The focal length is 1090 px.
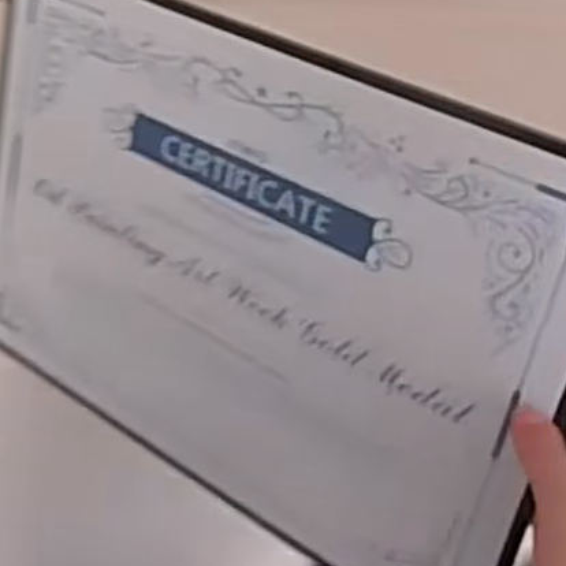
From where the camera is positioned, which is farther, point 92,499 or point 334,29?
point 92,499

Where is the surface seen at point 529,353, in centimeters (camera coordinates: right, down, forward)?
(10.1, 2.9, 46.8)

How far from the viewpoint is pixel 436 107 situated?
1.522 feet

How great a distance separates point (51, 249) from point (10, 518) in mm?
547

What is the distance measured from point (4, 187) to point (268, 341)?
0.194m

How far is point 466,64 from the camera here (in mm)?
834

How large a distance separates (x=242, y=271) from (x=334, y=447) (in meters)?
0.097

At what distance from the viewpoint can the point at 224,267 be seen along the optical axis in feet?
1.792

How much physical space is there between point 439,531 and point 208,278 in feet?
0.533

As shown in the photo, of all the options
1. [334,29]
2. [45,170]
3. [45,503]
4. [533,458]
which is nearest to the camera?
[533,458]

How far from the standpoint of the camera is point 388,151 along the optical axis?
0.480m

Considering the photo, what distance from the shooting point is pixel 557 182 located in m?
0.442

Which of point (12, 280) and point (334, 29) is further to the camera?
point (334, 29)

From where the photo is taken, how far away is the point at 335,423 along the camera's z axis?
536 mm

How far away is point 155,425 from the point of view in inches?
24.14

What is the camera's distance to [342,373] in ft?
1.726

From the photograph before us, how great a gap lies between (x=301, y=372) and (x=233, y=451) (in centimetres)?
7.3

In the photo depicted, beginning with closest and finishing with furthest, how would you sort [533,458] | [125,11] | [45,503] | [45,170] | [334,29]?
[533,458], [125,11], [45,170], [334,29], [45,503]

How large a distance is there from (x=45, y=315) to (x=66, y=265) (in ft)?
0.125

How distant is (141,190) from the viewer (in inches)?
22.07

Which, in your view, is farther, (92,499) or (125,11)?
(92,499)

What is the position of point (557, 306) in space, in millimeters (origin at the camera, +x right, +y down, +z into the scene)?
(109, 9, 455)

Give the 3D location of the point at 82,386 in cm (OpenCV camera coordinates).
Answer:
(-11.8, 6.1, 63.5)
